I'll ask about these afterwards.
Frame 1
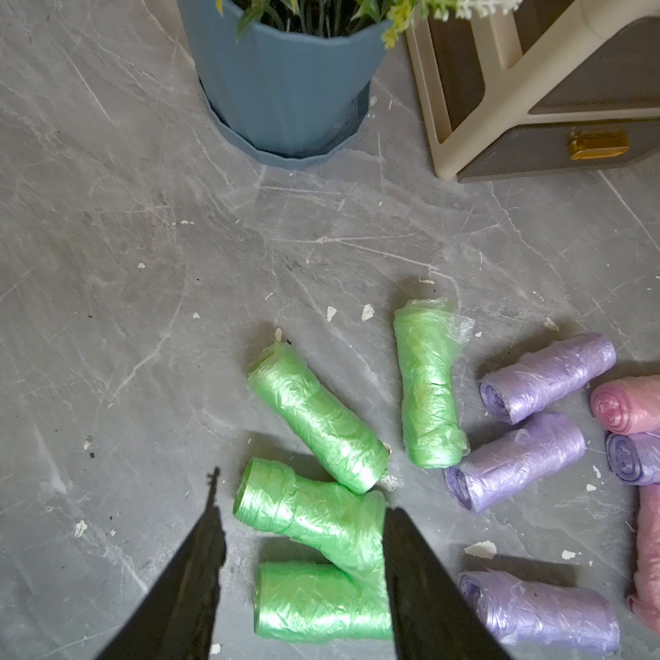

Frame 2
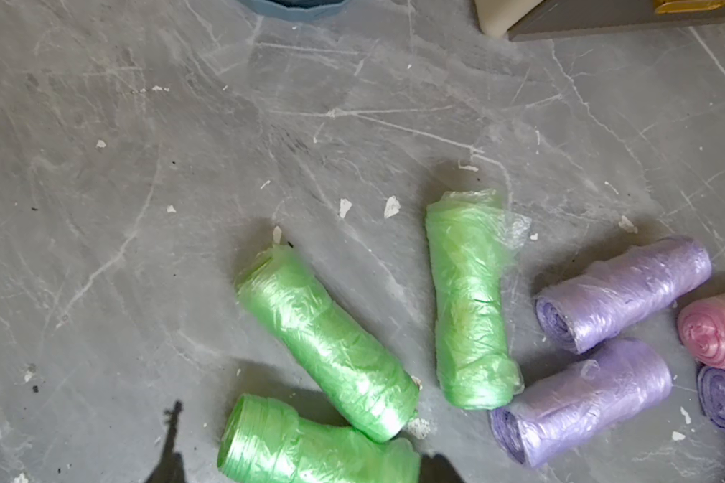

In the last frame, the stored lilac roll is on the right.
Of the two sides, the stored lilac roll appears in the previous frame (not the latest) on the right.
